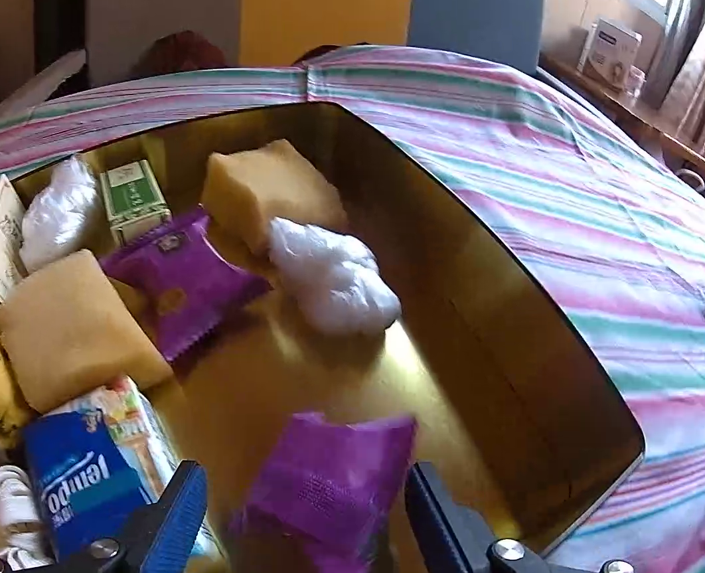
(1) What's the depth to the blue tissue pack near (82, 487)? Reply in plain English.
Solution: The range from the camera to the blue tissue pack near (82, 487) is 9.9 cm.
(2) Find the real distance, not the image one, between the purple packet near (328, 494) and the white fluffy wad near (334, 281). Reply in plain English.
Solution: A string stretched from the purple packet near (328, 494) to the white fluffy wad near (334, 281) would measure 8.7 cm.
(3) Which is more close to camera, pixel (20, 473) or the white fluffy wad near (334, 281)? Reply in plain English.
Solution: Of pixel (20, 473) and the white fluffy wad near (334, 281), the lower depth value goes to pixel (20, 473).
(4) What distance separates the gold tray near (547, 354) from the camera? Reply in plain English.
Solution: In this image, the depth of the gold tray near (547, 354) is roughly 15.7 cm.
